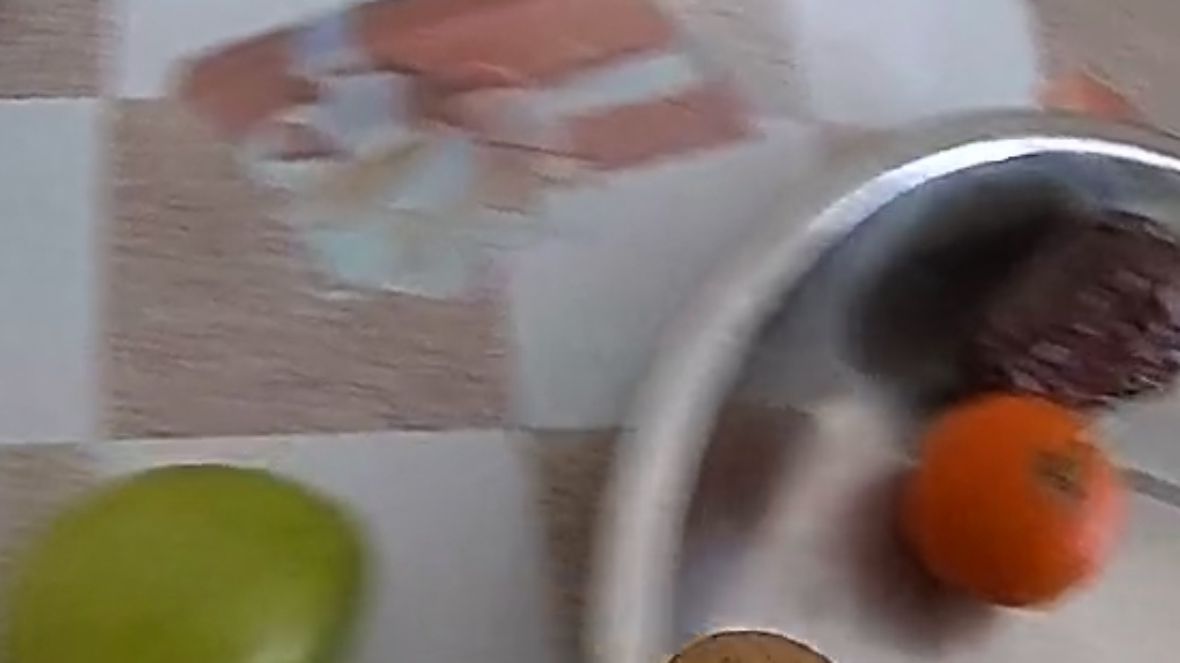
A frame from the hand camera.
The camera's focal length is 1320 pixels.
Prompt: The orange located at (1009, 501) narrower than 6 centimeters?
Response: Yes.

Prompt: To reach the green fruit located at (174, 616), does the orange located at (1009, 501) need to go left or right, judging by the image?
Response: left

